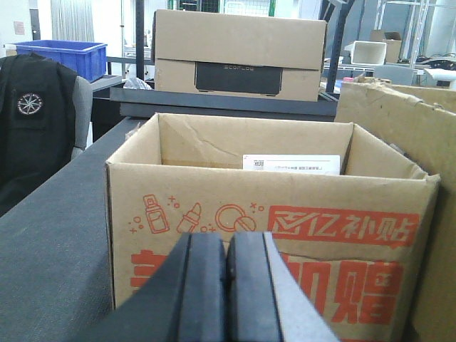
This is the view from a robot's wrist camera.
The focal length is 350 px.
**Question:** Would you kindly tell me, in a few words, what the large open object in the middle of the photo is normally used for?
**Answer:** Packing, storing or shipping goods

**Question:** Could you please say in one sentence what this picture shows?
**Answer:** An open cardboard box with red printing sits on a dark surface in front of a gripper, with more cardboard, a blue bin and a black backpack-like item around it.

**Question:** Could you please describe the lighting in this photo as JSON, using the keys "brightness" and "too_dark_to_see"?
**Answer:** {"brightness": "bright", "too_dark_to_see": false}

**Question:** Distance, the object at (35, 120) to the object at (221, 104)?
**Answer:** The actual distance between the object at (35, 120) and the object at (221, 104) is close to 23.4 inches.

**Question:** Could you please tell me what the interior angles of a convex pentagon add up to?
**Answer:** The interior angles of a convex pentagon add up to 540 degrees.

**Question:** Say the depth of the object at (221, 104).
**Answer:** The image puts the object at (221, 104) at a depth of 37.6 inches.

**Question:** I'd like to know the width of the object at (239, 79).
**Answer:** The object at (239, 79) is roughly 2.9 inches across.

